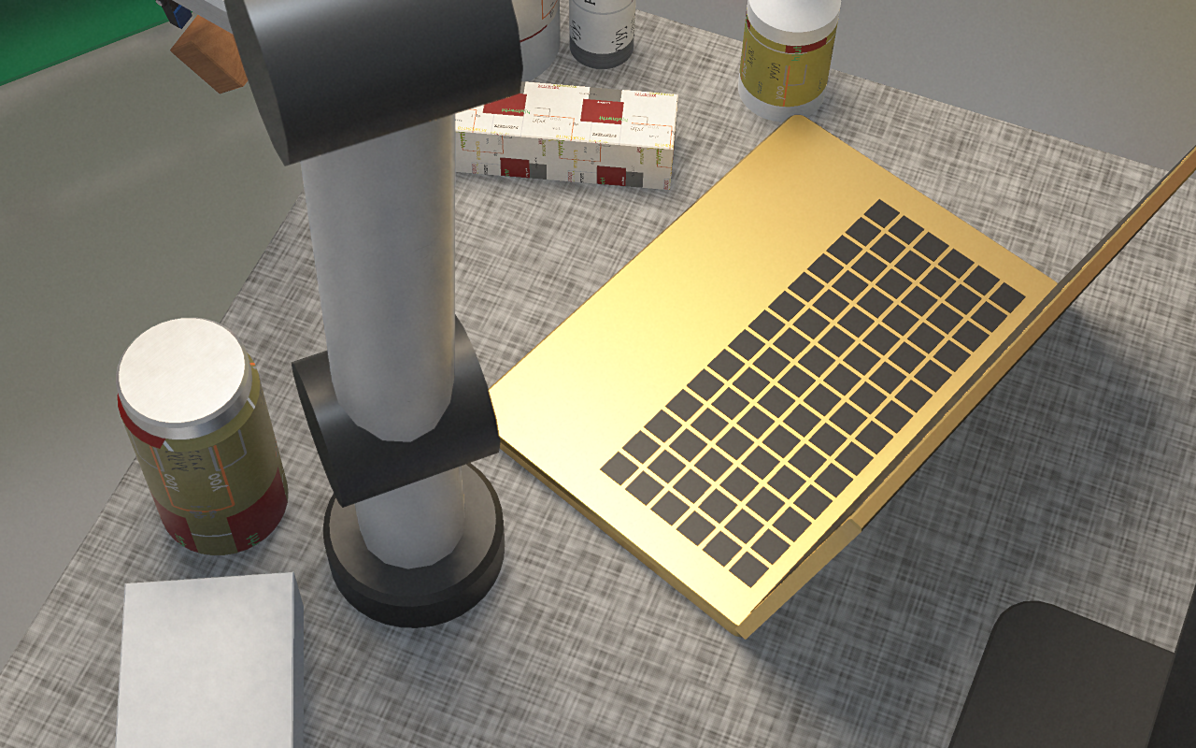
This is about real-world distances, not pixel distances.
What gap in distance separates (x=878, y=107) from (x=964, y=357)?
8.17 inches

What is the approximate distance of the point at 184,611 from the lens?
3.140ft

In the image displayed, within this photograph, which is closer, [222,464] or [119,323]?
[222,464]

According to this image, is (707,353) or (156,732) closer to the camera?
(156,732)

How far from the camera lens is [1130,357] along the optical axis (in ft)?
3.620

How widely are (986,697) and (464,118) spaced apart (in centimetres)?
47.1

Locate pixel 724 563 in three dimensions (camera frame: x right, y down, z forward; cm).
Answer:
(7.0, 10.4, 101.1)

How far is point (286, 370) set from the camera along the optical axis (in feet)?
3.577

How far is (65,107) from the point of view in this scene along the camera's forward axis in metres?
2.214

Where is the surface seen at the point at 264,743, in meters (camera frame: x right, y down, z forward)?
(-0.167, 0.185, 0.918)

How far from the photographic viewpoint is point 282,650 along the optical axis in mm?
946

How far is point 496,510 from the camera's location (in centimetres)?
100.2

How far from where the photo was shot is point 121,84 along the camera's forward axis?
2234 mm

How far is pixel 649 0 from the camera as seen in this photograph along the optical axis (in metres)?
2.322

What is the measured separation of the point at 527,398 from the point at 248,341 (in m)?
0.175

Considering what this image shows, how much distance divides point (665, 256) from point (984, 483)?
0.236 m

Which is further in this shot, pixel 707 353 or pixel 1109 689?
pixel 707 353
